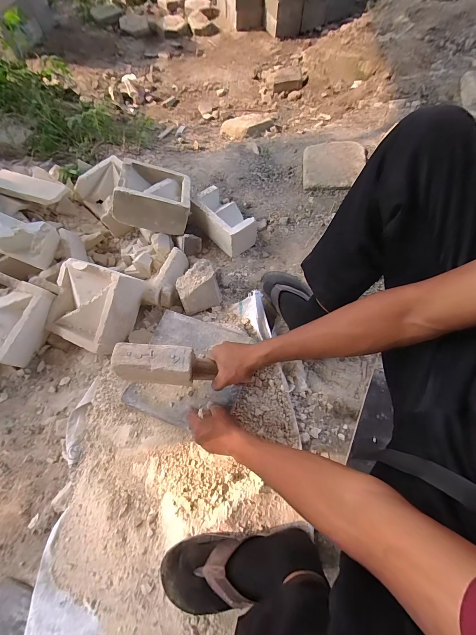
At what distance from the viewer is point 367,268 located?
47.5 cm

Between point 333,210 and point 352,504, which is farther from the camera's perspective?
point 333,210

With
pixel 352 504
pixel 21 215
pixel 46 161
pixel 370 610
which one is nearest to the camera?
pixel 370 610

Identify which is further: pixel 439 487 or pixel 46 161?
pixel 46 161

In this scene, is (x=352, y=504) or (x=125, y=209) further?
(x=125, y=209)

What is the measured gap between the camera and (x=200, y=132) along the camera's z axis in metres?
1.510

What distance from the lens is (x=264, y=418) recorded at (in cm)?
62.9

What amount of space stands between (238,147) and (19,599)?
139.3 centimetres

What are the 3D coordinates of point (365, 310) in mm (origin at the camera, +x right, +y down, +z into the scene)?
(177, -9, 397)

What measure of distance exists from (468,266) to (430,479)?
23.8 centimetres

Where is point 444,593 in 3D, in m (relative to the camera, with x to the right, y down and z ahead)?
(0.142, 0.190, 0.197)

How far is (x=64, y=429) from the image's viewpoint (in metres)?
0.652

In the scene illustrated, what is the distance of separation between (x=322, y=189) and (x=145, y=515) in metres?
0.999

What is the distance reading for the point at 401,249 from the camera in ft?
1.364

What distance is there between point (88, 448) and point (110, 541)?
0.185 m

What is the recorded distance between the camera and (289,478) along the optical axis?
0.364m

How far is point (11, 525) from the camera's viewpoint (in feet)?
1.982

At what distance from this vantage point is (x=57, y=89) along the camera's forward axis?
1427 mm

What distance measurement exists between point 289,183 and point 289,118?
2.639 ft

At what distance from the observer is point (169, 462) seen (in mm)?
567

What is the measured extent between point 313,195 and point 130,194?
0.569m

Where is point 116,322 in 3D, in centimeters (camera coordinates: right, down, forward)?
(-30.3, 1.3, 71.2)

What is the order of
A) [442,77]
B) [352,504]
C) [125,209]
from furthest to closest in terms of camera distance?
[442,77] > [125,209] > [352,504]
